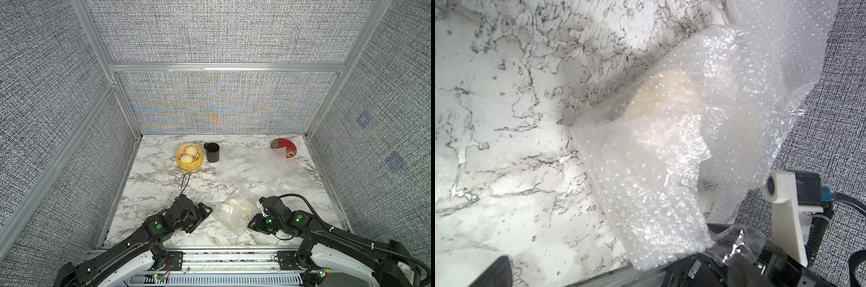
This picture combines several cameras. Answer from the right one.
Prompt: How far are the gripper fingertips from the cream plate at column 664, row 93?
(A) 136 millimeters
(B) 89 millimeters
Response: (A)

